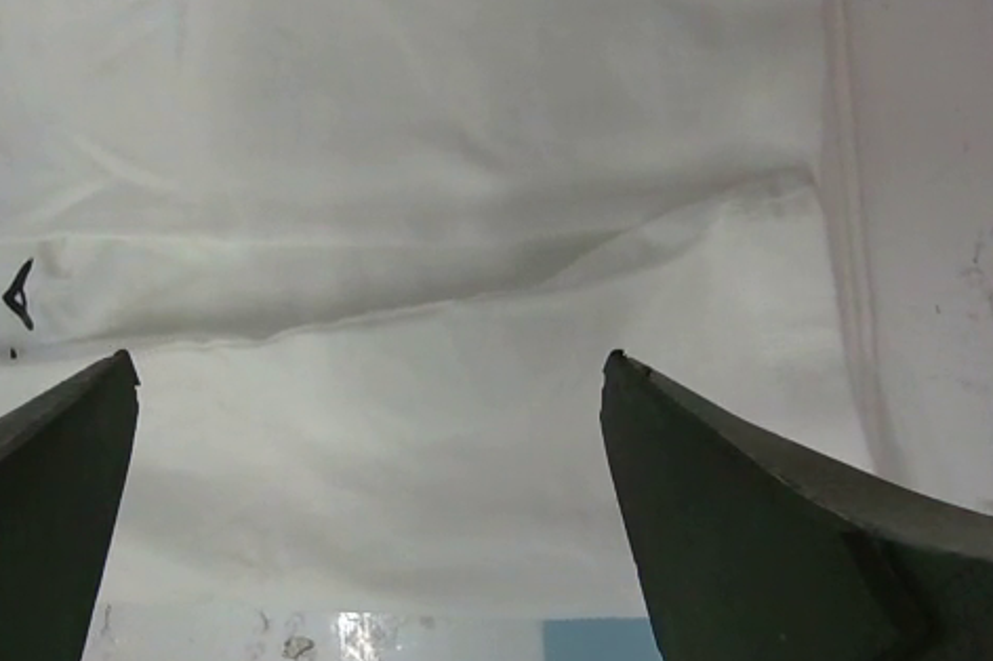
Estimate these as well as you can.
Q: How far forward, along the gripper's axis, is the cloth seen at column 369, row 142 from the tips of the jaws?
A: 124 mm more.
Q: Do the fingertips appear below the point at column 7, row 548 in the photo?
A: No.
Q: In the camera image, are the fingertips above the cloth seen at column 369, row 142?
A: No.
